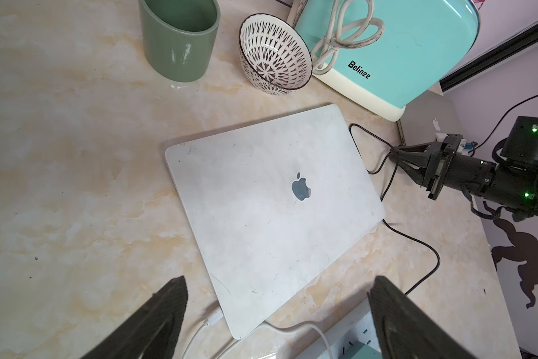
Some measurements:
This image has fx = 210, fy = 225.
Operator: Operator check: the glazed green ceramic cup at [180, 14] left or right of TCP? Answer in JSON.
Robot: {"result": "left"}
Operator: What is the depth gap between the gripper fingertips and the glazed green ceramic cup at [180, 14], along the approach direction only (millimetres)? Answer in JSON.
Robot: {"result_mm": 254}
